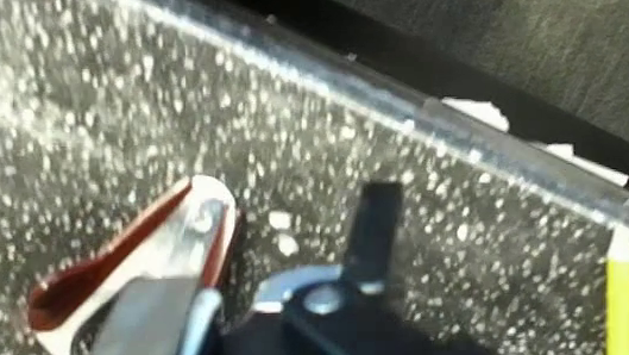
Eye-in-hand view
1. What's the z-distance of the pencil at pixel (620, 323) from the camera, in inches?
9.7 inches.
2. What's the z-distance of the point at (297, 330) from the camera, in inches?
4.6 inches.
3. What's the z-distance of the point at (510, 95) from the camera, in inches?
41.9 inches.
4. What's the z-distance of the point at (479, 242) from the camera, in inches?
9.9 inches.
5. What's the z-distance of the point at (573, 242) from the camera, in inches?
9.8 inches.
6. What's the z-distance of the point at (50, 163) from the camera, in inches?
10.3 inches.
